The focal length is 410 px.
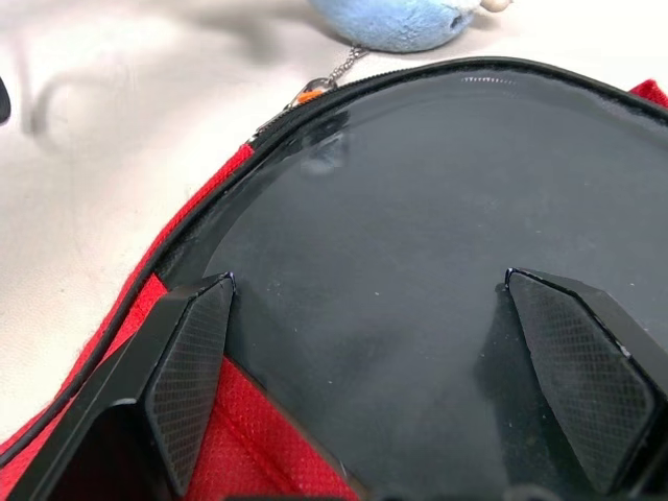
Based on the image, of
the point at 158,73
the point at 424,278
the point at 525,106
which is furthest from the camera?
the point at 158,73

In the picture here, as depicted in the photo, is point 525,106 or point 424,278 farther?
point 525,106

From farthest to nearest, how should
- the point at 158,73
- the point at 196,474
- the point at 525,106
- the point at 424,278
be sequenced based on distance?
the point at 158,73
the point at 525,106
the point at 424,278
the point at 196,474

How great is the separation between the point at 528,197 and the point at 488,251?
0.03 m

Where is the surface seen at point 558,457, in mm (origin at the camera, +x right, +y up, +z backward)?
(47, -43, -84)

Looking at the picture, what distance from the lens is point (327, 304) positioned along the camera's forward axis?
0.10 m

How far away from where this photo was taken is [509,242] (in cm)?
11.4

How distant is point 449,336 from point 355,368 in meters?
0.02

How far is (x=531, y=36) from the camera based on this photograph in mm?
200

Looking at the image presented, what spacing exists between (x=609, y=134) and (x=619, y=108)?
1.6cm

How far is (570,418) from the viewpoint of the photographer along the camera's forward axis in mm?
75

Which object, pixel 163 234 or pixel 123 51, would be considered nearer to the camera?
pixel 163 234

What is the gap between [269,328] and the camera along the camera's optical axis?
3.99 inches

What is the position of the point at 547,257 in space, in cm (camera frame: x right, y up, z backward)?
(5.9, -0.2, -11.1)

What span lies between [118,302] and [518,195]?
0.12 metres

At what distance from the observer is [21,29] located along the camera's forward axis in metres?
0.21

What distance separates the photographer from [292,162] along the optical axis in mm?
128

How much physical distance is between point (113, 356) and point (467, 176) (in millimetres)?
106

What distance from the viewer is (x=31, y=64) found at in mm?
197

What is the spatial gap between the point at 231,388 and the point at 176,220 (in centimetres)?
5.2

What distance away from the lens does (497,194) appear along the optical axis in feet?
0.40

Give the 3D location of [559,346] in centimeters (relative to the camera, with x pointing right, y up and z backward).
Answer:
(4.5, -1.9, -7.9)
